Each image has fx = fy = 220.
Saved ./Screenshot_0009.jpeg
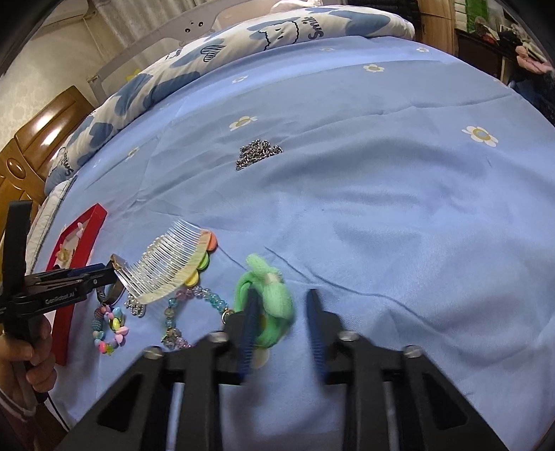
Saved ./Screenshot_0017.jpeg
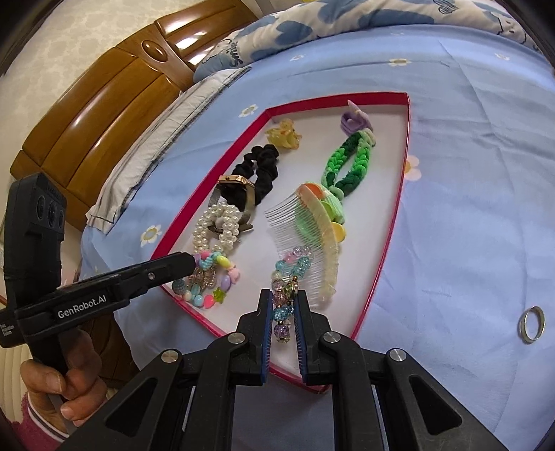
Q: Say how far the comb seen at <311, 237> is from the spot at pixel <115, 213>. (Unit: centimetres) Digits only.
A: 53.9
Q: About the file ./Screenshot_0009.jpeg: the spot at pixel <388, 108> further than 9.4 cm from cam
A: Yes
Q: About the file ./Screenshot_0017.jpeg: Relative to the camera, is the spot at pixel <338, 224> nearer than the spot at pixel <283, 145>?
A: Yes
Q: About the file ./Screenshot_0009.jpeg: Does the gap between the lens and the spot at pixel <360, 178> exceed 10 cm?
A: Yes
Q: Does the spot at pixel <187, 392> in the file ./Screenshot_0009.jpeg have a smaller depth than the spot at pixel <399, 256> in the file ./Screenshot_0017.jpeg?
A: Yes
